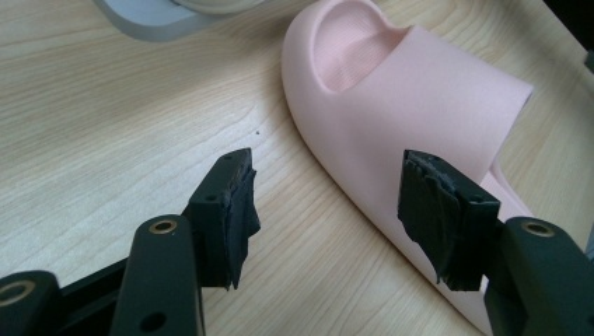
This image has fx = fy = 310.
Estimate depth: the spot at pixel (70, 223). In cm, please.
12.9 cm
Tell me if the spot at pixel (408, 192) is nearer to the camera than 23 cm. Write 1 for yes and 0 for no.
1
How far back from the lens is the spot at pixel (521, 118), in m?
0.301 m
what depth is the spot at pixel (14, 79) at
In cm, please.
14.1 cm
